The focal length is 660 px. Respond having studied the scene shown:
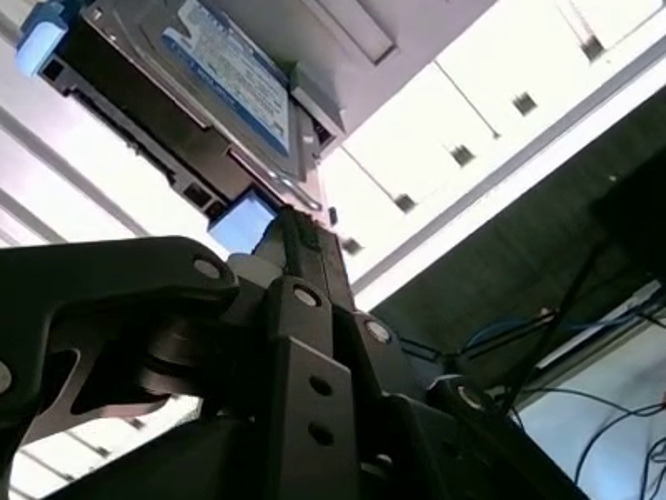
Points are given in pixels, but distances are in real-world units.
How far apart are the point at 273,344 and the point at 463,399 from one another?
35 mm

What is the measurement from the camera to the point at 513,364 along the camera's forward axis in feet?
4.799

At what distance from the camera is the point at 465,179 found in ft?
1.242

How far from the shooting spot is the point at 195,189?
0.201 m

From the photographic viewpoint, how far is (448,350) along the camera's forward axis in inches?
57.79

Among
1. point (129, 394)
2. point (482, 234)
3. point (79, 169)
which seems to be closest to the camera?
point (129, 394)

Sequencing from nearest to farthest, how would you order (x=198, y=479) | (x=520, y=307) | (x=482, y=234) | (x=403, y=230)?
(x=198, y=479) < (x=403, y=230) < (x=482, y=234) < (x=520, y=307)

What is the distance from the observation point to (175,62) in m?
0.205

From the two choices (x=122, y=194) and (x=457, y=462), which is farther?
(x=122, y=194)

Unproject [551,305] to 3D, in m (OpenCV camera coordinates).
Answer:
(0.453, 0.119, 1.432)

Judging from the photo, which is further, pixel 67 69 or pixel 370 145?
pixel 370 145

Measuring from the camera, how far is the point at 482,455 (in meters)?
0.103

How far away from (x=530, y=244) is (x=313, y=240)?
1.264 m

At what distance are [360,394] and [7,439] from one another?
5.6 cm

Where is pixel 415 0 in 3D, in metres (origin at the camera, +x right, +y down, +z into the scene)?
(0.037, -0.115, 0.321)

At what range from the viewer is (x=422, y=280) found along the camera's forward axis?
1375mm

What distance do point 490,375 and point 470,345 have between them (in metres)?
0.088

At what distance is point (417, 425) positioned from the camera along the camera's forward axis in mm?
94

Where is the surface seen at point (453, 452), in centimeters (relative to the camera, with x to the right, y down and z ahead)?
(1.7, 2.8, 9.2)

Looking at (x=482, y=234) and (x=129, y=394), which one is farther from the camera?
(x=482, y=234)

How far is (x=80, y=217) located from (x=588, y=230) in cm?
117.1

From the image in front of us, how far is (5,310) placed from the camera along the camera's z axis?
80 millimetres

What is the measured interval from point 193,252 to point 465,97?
0.894ft
